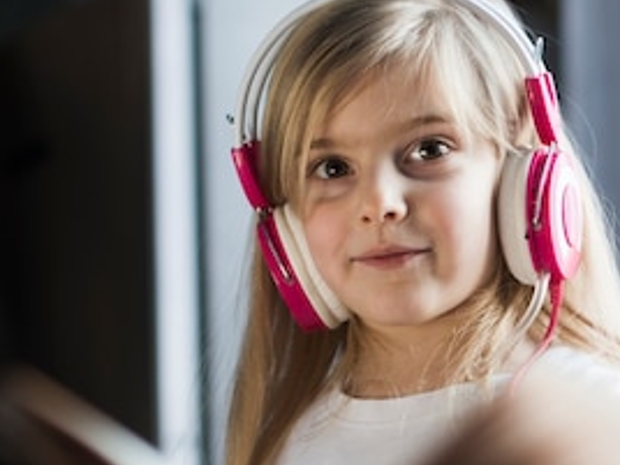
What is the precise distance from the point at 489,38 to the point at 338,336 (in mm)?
175

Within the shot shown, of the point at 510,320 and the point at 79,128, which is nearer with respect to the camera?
the point at 510,320

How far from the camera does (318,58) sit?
920mm

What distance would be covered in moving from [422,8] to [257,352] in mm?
201

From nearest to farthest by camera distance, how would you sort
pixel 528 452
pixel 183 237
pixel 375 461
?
pixel 528 452, pixel 375 461, pixel 183 237

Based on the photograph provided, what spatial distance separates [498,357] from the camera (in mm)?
882

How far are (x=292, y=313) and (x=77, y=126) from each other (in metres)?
1.24

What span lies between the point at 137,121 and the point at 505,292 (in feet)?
3.77

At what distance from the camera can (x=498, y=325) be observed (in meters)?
0.90

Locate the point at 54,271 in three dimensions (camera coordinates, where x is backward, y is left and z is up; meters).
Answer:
(-2.20, 0.30, -0.05)

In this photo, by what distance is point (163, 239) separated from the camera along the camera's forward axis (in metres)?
1.98

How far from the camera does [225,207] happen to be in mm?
1999

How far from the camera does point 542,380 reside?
17.7 inches

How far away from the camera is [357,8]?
0.93m

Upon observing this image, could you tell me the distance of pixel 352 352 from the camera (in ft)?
3.19

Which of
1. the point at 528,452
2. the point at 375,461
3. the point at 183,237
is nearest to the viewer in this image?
the point at 528,452

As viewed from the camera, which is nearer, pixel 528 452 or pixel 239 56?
pixel 528 452

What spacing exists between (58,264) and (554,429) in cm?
180

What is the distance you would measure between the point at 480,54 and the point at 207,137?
43.5 inches

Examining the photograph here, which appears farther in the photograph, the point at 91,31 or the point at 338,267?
the point at 91,31

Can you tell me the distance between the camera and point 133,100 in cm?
204

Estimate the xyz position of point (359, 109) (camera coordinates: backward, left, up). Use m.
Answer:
(-0.90, -0.02, 0.06)

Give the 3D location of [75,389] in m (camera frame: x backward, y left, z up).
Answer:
(-2.12, 0.27, -0.18)
